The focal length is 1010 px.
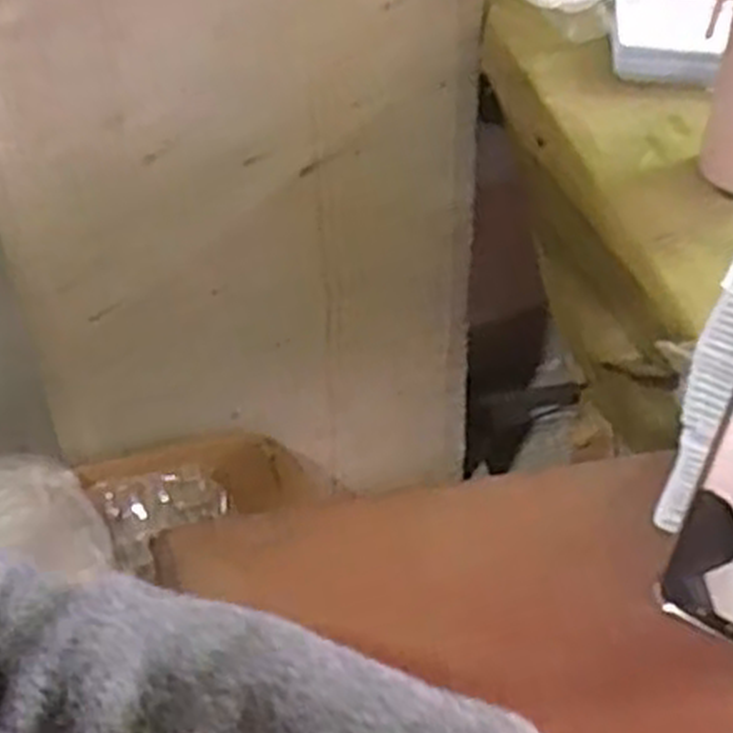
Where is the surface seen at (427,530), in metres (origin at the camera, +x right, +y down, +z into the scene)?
(0.032, 0.085, 0.528)

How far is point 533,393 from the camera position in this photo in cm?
151.0

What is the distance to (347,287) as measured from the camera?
1.044 metres

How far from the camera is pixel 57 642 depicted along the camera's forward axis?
0.956ft

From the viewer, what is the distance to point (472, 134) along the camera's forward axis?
3.238ft

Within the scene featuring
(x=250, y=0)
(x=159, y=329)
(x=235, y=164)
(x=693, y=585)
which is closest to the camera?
(x=693, y=585)

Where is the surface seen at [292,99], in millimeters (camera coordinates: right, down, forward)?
(-65, -240, 904)

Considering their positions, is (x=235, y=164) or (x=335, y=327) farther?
(x=335, y=327)

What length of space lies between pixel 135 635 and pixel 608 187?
0.508 metres

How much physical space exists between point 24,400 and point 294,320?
610 millimetres

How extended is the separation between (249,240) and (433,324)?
9.37 inches

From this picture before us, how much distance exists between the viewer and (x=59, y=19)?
0.811m

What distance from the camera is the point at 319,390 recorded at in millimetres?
1127

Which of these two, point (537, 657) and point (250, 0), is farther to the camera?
point (250, 0)

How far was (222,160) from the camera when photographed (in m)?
0.927

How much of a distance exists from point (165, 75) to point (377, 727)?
0.726 meters

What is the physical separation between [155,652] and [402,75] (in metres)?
0.717

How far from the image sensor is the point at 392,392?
113.6 cm

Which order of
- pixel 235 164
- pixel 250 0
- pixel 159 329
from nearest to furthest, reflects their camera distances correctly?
pixel 250 0 < pixel 235 164 < pixel 159 329

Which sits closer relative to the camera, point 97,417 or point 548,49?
point 548,49

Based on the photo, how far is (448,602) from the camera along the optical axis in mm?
513

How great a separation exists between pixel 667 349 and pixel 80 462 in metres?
0.740

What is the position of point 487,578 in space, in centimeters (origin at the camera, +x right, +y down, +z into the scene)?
(6.2, 10.8, 51.4)
